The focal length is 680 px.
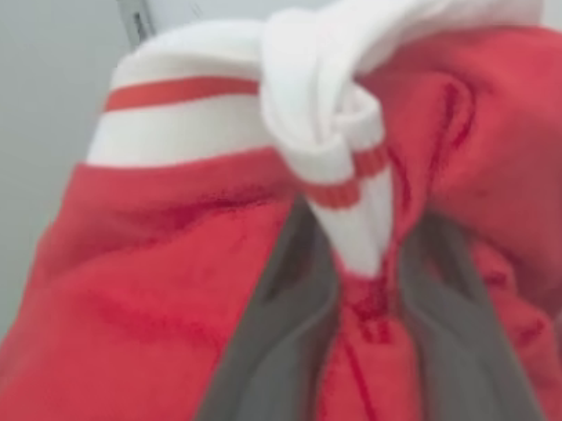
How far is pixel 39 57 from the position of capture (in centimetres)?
60.5

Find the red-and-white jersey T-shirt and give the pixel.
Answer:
(543, 124)

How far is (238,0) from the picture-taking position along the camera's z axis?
2.061ft

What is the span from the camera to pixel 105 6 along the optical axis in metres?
0.649

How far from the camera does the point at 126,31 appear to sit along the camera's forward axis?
2.207 ft

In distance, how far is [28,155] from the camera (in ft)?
2.022
